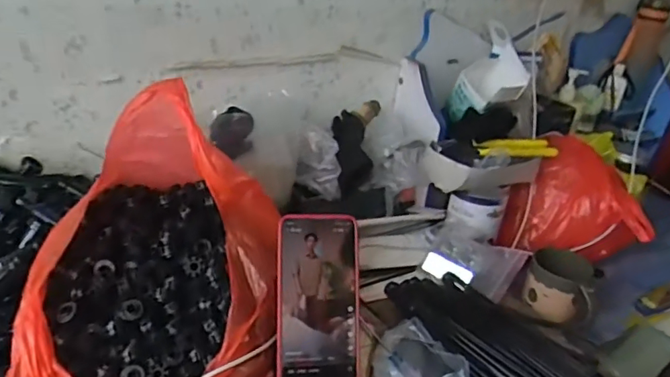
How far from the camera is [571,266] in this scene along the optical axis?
735 millimetres

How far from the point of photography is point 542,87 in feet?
3.413

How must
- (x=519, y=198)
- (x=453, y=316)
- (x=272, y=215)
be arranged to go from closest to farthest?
(x=272, y=215), (x=453, y=316), (x=519, y=198)

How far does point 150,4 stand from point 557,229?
68.7cm

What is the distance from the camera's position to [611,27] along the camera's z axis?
109.4cm

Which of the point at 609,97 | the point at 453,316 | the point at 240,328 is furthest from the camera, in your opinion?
the point at 609,97

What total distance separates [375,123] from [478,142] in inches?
6.66

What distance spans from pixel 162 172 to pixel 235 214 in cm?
11.2

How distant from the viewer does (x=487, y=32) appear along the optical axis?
930 mm

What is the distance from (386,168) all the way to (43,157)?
0.478 m

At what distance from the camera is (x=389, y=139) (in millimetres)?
810

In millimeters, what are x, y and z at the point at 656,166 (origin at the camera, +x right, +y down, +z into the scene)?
(768, -54, 1213)

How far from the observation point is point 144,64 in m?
0.707

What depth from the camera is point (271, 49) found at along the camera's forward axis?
2.544 ft

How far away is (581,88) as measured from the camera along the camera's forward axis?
1.055m

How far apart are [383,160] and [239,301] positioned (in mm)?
390

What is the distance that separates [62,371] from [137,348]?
2.27 inches

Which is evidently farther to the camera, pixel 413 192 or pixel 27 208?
pixel 413 192

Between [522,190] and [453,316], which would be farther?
[522,190]

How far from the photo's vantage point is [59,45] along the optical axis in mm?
659

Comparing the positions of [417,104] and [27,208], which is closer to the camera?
[27,208]

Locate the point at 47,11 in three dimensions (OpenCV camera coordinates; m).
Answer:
(-0.336, -0.207, 0.635)

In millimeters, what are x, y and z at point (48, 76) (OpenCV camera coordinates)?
(-353, -137, 666)
